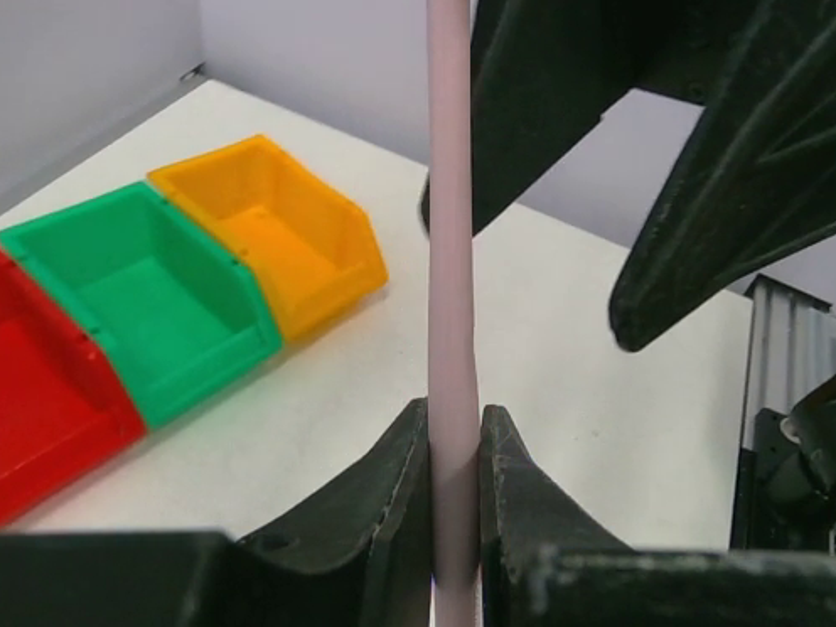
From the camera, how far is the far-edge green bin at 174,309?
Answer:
Somewhere near 56.4 centimetres.
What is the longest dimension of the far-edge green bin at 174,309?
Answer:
Approximately 18.5 centimetres.
